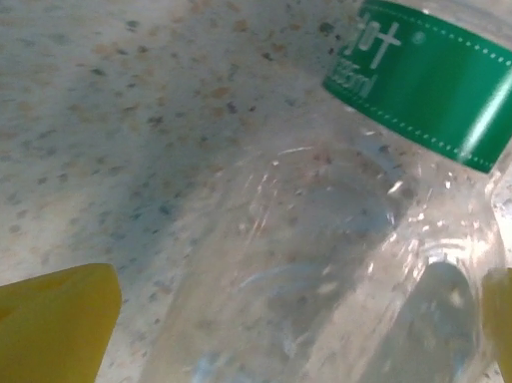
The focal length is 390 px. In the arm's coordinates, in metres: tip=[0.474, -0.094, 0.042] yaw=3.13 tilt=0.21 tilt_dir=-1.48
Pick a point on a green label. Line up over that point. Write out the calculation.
Green label: pixel (433, 84)
Going straight down, the gripper lands at: (300, 236)
Offset right in the image ≈ 0.024 m
Offset up in the image ≈ 0.049 m
Image right, in the arm's axes = (cos(yaw), sin(yaw)) = (cos(3.13), sin(3.13)) = (-1.000, 0.012)
Image up, in the arm's axes = (-sin(yaw), cos(yaw)) = (-0.012, -1.000)
Move = offset right × image right + offset up × image up = 0.024 × (-1.000, 0.012) + 0.049 × (-0.012, -1.000) = (-0.025, -0.049) m
New position = tip + move = (0.474, -0.094) + (-0.025, -0.049) = (0.449, -0.143) m
Distance to move = √((-0.025)² + (-0.049)²) = 0.055 m
Lined up before the move (within 0.02 m)? 0.055 ≥ 0.02, so no
